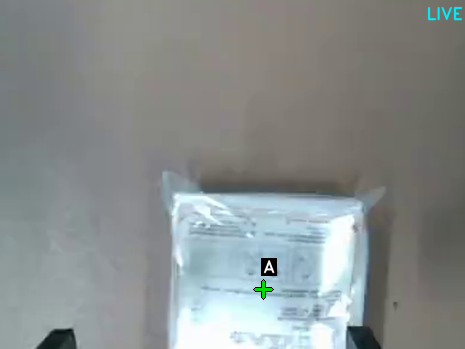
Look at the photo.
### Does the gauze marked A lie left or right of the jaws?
right

